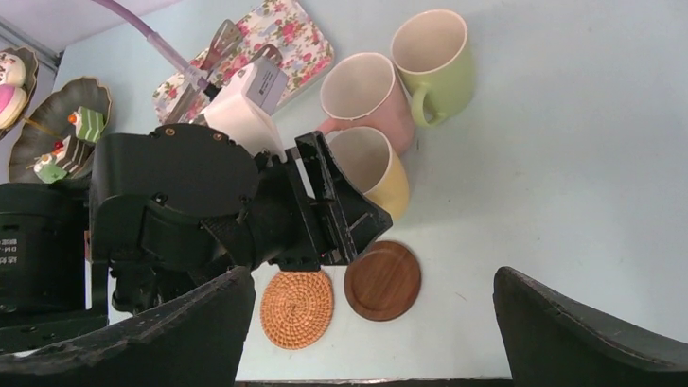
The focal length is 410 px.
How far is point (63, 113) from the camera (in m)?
0.760
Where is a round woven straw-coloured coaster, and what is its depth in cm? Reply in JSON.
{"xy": [296, 308], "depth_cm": 48.0}
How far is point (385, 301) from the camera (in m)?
0.443
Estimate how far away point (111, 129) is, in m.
0.730
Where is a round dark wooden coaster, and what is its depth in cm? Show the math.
Location: (381, 281)
Endpoints: (353, 310), (415, 255)
Span in pixels = sqrt((415 - 353)**2 + (310 - 255)**2) = 83 px
Real span ~ 9.1 cm
Distance from the camera = focal length * real span / span in pixels = 410 * 9.1 / 83 = 45.0 cm
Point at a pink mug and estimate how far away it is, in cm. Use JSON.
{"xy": [366, 95], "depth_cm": 45.5}
